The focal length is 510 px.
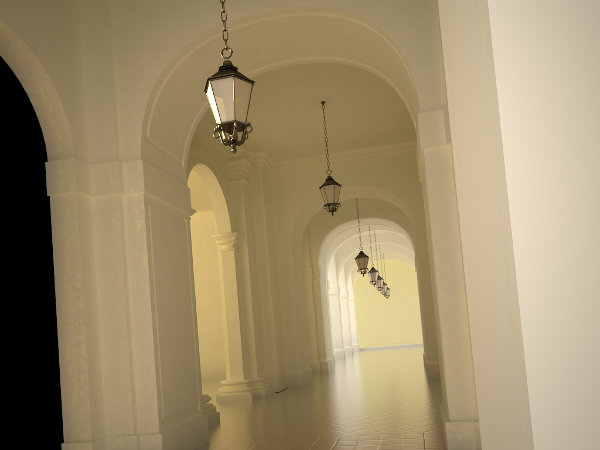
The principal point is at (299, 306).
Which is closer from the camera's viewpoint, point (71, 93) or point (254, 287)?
point (71, 93)

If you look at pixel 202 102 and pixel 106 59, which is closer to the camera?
pixel 106 59

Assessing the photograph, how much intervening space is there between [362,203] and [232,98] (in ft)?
48.9

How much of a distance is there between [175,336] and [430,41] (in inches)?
196

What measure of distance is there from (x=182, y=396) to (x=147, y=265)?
194 cm

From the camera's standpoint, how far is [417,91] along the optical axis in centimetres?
602

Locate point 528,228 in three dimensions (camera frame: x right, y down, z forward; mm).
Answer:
(665, -229, 1492)

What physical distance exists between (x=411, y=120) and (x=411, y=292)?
2846 cm

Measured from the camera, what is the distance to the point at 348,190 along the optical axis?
15.2 metres

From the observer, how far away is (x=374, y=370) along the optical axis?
61.3ft

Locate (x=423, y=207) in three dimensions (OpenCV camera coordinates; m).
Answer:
(3.43, -2.78, 14.29)

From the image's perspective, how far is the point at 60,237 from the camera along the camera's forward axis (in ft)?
21.4

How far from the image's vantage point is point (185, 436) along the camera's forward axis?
283 inches

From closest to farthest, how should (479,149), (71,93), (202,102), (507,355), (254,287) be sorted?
(507,355) < (479,149) < (71,93) < (202,102) < (254,287)

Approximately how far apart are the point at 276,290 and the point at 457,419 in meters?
9.36

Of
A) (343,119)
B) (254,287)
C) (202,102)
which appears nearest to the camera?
(202,102)

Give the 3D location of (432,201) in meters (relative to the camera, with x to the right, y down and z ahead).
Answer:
(1.54, -1.22, 5.94)

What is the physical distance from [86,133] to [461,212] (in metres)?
5.76

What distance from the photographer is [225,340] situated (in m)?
13.5

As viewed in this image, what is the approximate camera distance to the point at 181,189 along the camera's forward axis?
7.84 meters

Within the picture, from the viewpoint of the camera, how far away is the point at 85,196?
667cm

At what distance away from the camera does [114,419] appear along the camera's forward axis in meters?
6.62

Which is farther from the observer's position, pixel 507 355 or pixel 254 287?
pixel 254 287
